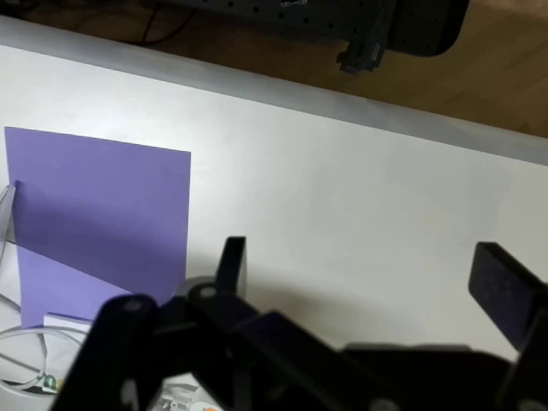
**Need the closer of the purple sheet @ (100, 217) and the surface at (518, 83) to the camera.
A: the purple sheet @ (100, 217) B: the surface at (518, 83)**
A

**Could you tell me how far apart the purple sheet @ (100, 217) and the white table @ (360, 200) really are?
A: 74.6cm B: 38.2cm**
B

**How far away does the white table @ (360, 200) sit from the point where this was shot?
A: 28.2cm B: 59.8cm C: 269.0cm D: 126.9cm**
B

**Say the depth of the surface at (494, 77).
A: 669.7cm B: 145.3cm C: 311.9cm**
B

